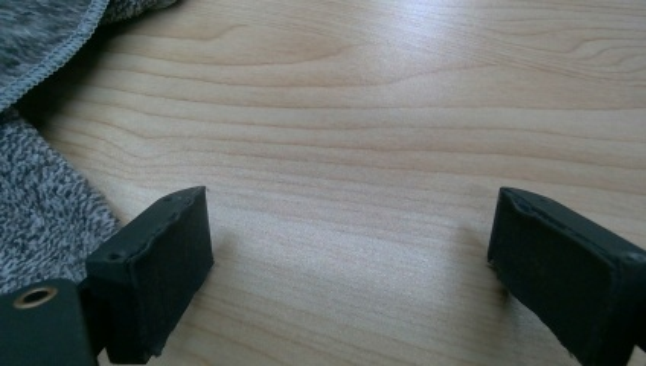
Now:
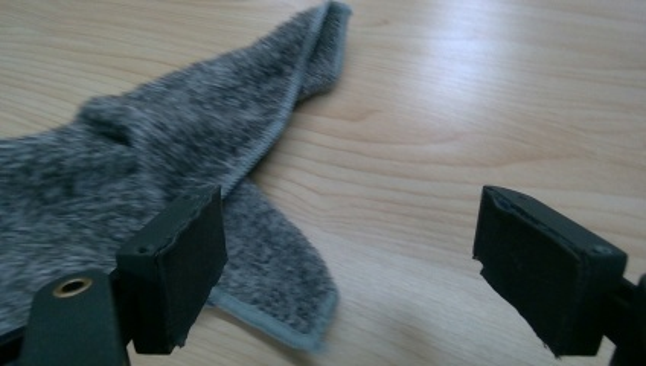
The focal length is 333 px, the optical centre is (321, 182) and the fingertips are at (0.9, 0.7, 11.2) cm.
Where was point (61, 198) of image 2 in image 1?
out of view
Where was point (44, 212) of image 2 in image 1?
out of view
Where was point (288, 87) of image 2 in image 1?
out of view
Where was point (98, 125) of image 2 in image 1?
out of view
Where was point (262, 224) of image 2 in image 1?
[31, 184]
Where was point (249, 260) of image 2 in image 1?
[8, 237]
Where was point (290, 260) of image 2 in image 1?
[66, 231]
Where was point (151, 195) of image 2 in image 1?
out of view
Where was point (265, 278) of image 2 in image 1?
[29, 261]
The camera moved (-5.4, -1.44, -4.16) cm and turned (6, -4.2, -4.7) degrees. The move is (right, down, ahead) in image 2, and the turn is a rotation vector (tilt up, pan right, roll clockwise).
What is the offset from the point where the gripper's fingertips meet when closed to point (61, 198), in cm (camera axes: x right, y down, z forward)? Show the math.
In image 1: out of view, so can't triangulate
Estimated depth ≈ 14.6 cm
Right of the camera ≈ -11.6 cm
Down from the camera ≈ 0.7 cm
Offset = (right, down, depth) − fingertips = (-11.6, 0.7, 14.6) − (0.9, 0.7, 11.2) = (-12.5, 0.0, 3.4) cm
If I closed now, would that point be between the fingertips? no
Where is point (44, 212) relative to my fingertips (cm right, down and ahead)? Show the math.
In image 1: out of view, so can't triangulate
Estimated depth ≈ 14.6 cm
Right of the camera ≈ -12.3 cm
Down from the camera ≈ 1.3 cm
Offset = (right, down, depth) − fingertips = (-12.3, 1.3, 14.6) − (0.9, 0.7, 11.2) = (-13.2, 0.6, 3.4) cm
If I closed now, would that point be between the fingertips? no
